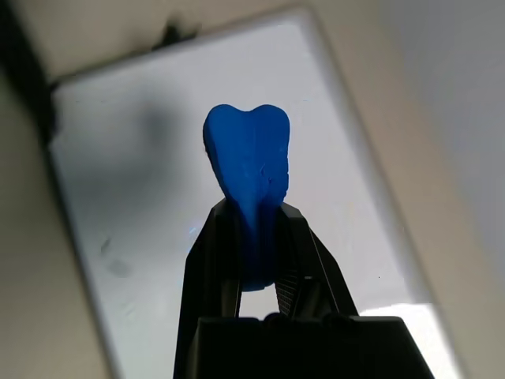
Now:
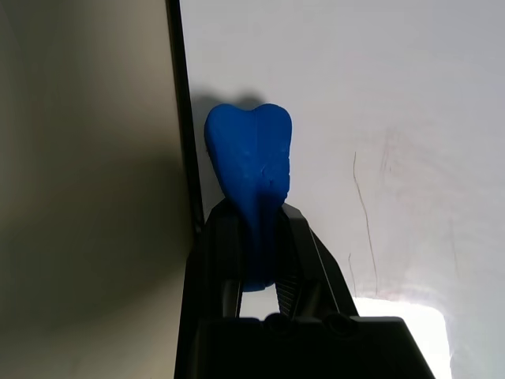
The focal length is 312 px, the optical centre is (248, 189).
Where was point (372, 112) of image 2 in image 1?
[197, 197]
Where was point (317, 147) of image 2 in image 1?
[163, 230]
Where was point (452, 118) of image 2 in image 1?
hidden
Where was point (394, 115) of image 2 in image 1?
[212, 196]
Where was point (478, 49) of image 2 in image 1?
hidden
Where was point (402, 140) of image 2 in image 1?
hidden
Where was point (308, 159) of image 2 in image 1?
[158, 240]
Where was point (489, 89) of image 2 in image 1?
hidden
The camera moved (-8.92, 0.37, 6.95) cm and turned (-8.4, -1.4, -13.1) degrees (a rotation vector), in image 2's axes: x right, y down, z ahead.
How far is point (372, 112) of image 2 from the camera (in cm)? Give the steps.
Same point in image 1: (197, 197)
Lens distortion: small
Without the rotation = (197, 197) rotated by (8.4, 1.4, 13.1) degrees = (209, 140)
Parallax in x = 209 - 372 = -163 px
Pixels from centre = 209 - 248 = -39 px
Depth = (focal length * move right - pixels from centre * move ahead) / parallax = (312 * (-8.92) - (-39) * 6.95) / (-163) = (-2783.04 - (-271.05)) / (-163) = -2511.99 / (-163) = 15.4 cm
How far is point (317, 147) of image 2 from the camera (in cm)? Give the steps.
Same point in image 1: (163, 230)
Lens distortion: small
Without the rotation = (163, 230) rotated by (8.4, 1.4, 13.1) degrees = (170, 165)
Parallax in x = 170 - 317 = -147 px
Pixels from centre = 170 - 248 = -78 px
Depth = (focal length * move right - pixels from centre * move ahead) / parallax = (312 * (-8.92) - (-78) * 6.95) / (-147) = (-2783.04 - (-542.1)) / (-147) = -2240.94 / (-147) = 15.2 cm
